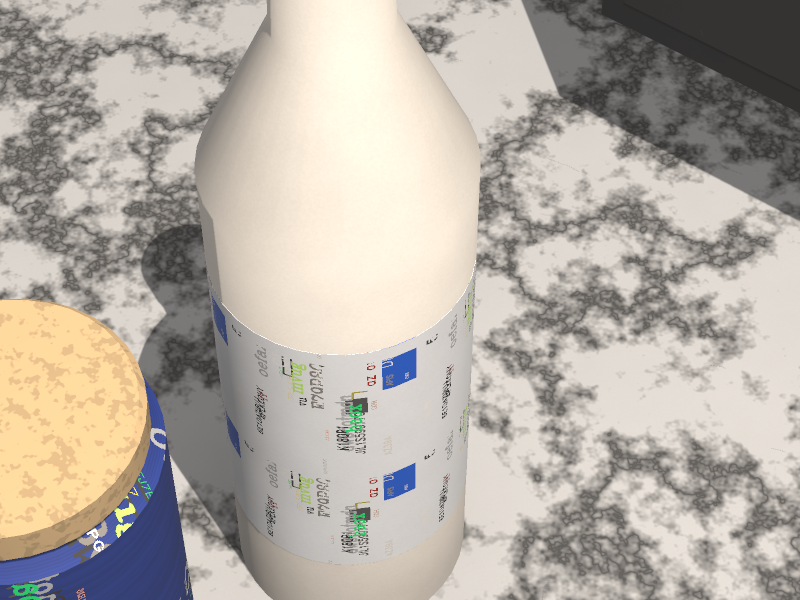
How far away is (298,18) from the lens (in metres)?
0.47

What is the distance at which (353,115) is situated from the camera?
1.599ft

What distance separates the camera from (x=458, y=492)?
632 mm

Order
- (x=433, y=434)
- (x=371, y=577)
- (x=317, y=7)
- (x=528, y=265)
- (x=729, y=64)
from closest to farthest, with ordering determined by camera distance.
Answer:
(x=317, y=7) < (x=433, y=434) < (x=371, y=577) < (x=729, y=64) < (x=528, y=265)

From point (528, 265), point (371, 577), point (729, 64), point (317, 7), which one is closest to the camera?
point (317, 7)

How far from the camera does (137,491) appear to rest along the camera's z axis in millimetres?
548

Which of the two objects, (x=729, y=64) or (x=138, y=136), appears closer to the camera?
(x=729, y=64)

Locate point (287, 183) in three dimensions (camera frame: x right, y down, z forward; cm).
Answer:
(-2.8, -2.9, 49.8)

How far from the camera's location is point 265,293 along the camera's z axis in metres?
0.52

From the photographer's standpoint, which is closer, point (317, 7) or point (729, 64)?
point (317, 7)

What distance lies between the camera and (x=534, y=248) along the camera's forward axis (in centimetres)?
75.2

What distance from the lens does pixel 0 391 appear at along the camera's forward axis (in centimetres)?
54.8

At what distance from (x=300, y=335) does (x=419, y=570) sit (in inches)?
5.43

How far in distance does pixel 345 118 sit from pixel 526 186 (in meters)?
0.29

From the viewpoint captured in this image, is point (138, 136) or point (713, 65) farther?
point (138, 136)

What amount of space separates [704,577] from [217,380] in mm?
185

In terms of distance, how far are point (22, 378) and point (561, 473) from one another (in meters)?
0.22

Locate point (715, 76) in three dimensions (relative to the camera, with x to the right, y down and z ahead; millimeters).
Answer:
(127, -90, 807)

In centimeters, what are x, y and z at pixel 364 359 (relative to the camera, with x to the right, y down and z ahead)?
(-1.0, 1.6, 53.8)

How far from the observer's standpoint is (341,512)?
0.60 metres

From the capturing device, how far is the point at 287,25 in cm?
47.5

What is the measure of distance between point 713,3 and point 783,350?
131mm

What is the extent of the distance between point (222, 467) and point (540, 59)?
9.07 inches
